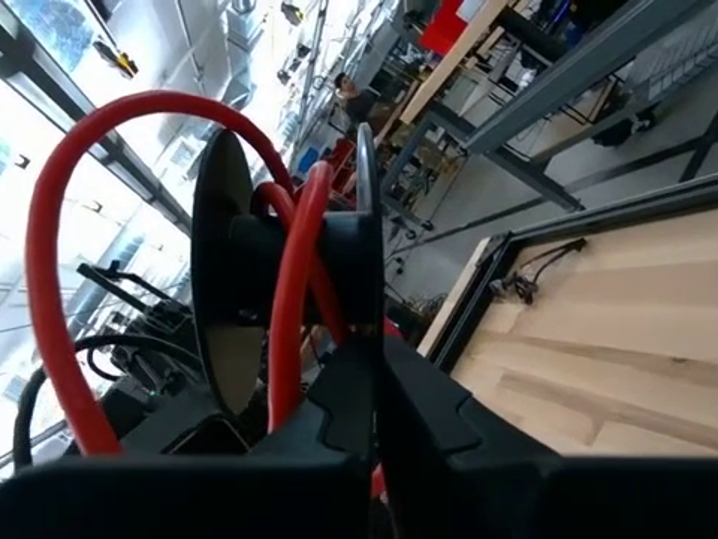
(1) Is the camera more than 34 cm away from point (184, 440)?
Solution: no
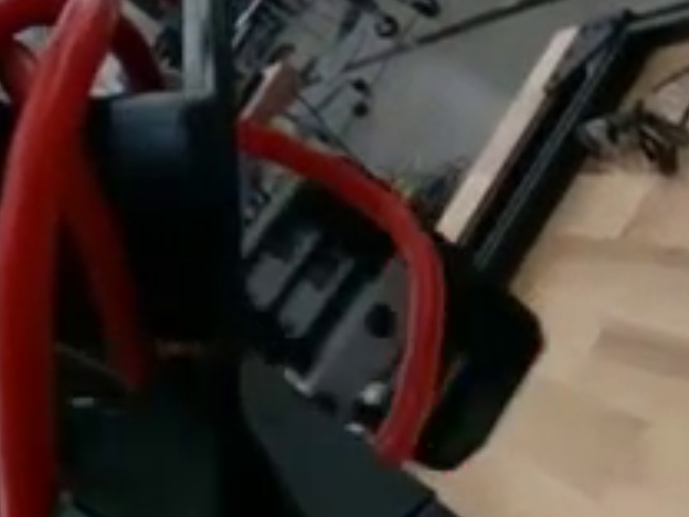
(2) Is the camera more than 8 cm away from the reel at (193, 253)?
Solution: yes
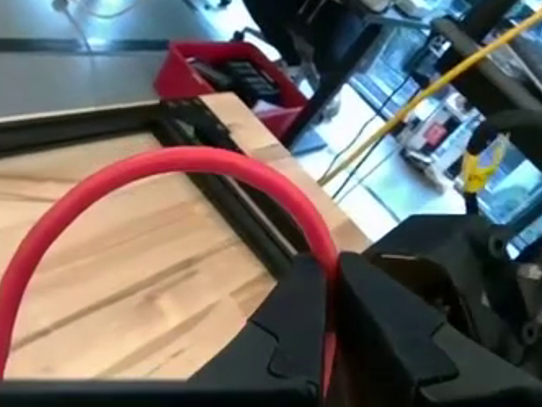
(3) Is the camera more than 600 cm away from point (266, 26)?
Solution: no
